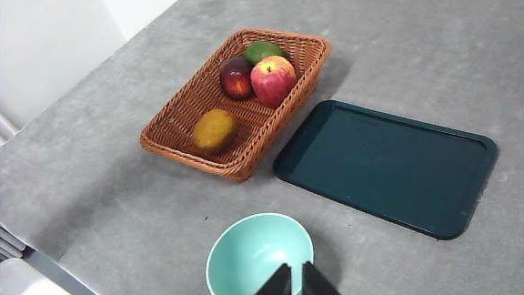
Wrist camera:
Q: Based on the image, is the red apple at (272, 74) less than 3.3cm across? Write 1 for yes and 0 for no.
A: 0
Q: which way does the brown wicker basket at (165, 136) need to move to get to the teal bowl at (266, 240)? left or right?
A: right
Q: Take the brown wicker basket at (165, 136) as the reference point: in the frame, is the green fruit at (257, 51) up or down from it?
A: up
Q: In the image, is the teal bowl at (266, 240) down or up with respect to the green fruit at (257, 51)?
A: down
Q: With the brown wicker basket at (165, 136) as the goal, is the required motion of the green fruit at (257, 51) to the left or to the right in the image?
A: left
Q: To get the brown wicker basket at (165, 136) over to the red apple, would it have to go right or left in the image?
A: right
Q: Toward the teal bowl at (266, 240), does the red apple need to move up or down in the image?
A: down
